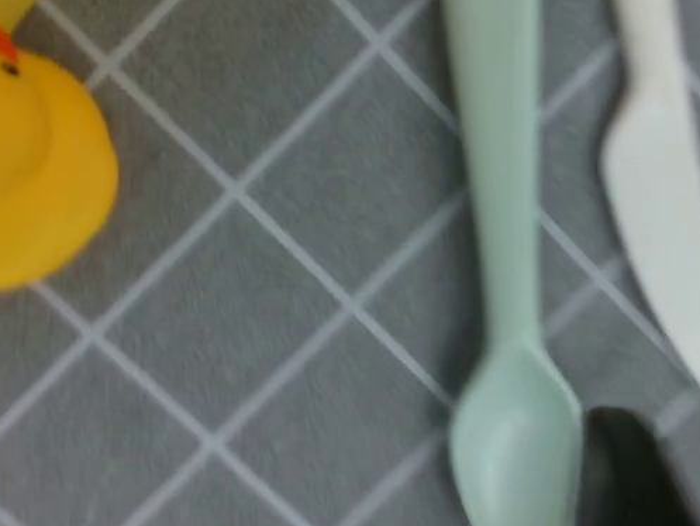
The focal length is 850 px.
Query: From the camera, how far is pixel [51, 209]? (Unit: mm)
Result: approx. 181 millimeters
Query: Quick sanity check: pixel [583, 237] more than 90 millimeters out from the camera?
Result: yes
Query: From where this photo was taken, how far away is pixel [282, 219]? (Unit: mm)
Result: approx. 203 millimeters
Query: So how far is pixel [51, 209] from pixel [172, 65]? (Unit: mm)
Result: approx. 44 millimeters
